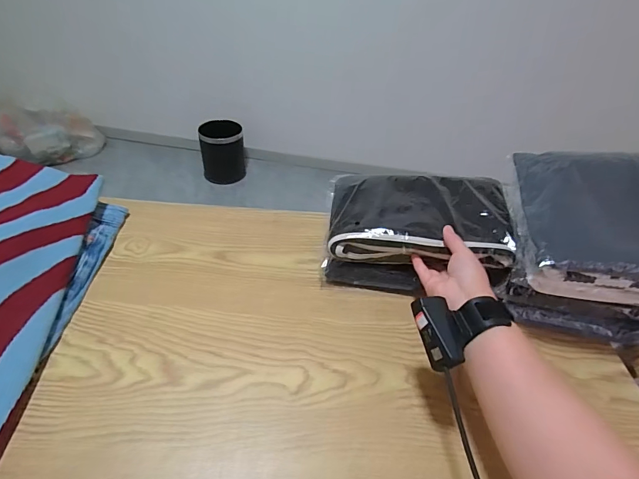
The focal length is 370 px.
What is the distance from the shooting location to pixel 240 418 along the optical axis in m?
0.408

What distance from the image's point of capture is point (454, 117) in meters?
1.971

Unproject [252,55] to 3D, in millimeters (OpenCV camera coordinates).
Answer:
(-371, -1015, 2055)

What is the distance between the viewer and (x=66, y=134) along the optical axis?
79.08 inches

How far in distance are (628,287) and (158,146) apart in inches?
89.46

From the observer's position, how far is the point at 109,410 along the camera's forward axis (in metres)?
0.403

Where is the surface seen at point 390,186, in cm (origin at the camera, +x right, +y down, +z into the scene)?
(10.9, -8.2, 57.6)

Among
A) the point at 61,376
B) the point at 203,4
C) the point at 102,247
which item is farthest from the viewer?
the point at 203,4

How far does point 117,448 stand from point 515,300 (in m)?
0.497

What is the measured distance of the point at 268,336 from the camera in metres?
0.485

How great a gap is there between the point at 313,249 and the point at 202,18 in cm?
191.6

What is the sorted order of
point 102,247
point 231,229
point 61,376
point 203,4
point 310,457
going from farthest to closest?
1. point 203,4
2. point 231,229
3. point 102,247
4. point 61,376
5. point 310,457

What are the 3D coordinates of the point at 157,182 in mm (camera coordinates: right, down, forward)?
(-846, -300, 1950)

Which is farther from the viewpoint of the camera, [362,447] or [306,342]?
[306,342]

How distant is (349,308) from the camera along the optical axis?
524 millimetres

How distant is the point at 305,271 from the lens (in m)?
0.572

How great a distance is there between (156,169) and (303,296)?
5.917 feet

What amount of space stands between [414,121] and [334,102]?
1.510 ft

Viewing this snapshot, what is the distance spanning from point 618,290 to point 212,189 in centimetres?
181.6

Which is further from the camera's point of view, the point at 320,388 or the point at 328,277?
the point at 328,277

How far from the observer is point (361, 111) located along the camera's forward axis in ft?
6.822

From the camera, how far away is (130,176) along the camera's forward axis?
195.1 cm

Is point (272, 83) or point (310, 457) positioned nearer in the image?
point (310, 457)
